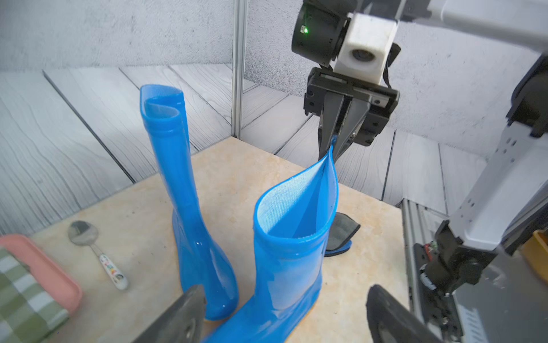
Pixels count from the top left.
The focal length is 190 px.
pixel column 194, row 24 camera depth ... 64.0 cm.
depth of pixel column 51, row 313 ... 25.9 cm.
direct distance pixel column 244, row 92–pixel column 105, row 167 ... 49.8 cm.
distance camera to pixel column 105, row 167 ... 44.9 cm.
